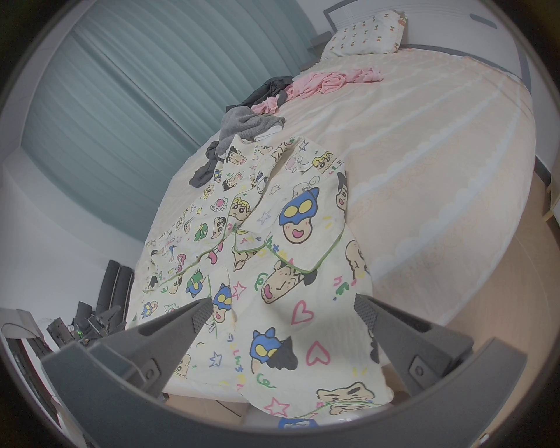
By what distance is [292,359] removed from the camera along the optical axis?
9.9cm

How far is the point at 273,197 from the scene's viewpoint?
231mm

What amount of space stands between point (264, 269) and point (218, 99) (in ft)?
5.301

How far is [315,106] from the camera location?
350mm

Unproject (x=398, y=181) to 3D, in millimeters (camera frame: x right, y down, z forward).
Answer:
(131, -47, 137)

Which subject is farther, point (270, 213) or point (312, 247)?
point (270, 213)

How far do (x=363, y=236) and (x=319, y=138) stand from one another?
207 mm

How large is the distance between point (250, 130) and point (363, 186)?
360 mm

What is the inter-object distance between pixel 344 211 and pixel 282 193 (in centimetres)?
10.3

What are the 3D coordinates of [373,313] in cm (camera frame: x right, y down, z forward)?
(5.2, 5.0, 6.9)

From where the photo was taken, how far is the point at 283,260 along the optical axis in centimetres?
14.3

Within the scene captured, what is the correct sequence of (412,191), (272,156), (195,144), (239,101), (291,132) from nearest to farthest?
(412,191), (272,156), (291,132), (239,101), (195,144)

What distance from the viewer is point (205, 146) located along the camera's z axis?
3.084ft

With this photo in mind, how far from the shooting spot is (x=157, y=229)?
1.951ft

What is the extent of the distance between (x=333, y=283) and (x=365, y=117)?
0.970ft

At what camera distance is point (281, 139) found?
33.1 centimetres

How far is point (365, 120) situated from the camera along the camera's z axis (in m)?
0.218

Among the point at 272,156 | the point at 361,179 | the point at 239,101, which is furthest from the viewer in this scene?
the point at 239,101

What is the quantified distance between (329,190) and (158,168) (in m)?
1.876

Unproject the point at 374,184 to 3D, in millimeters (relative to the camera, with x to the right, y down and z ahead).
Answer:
(106, -45, 151)

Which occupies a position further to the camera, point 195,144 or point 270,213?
point 195,144

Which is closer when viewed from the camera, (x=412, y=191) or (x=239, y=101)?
(x=412, y=191)

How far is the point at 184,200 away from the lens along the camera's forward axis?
20.60 inches
